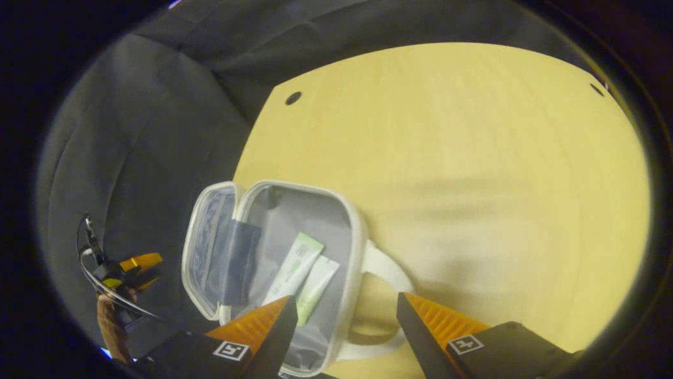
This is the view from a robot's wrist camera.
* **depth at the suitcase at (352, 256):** 17.9 cm
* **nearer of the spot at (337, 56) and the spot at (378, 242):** the spot at (378, 242)
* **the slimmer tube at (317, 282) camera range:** 24.4 cm
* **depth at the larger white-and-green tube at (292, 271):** 25.3 cm
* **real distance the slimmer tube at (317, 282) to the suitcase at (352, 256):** 10.2 cm
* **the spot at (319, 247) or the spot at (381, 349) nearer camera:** the spot at (381, 349)
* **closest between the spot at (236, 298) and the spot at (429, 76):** the spot at (236, 298)
